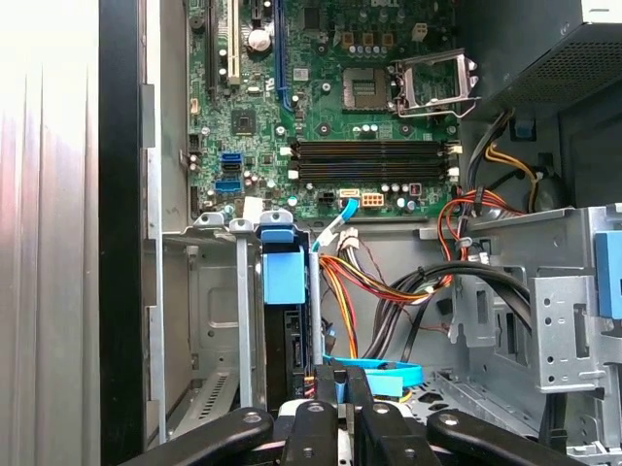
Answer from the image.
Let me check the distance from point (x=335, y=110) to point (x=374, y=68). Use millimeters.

56 mm

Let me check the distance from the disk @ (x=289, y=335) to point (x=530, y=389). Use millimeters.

187 mm

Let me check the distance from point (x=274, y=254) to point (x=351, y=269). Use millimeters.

111 mm

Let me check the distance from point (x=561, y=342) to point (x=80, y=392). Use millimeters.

383 mm

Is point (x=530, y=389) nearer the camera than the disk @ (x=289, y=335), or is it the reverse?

the disk @ (x=289, y=335)

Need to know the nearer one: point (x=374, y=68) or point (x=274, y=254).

point (x=274, y=254)

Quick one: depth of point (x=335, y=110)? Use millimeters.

360 mm

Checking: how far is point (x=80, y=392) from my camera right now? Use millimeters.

346 mm

